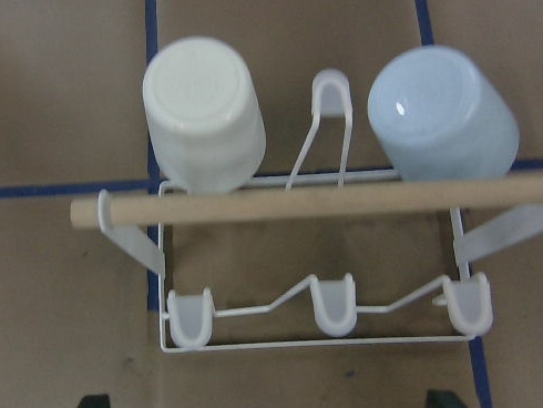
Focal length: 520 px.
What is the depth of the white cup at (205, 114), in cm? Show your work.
Real size ≈ 6.0 cm
Edges: (149, 127), (258, 103)
Size in pixels = √((258 − 149)² + (127 − 103)²) = 112 px
Depth = focal length × real size / size in pixels = 520 × 6.0 / 112 = 27.9 cm
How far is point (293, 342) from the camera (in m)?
0.389
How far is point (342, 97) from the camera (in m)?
0.265
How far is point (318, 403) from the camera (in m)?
0.379
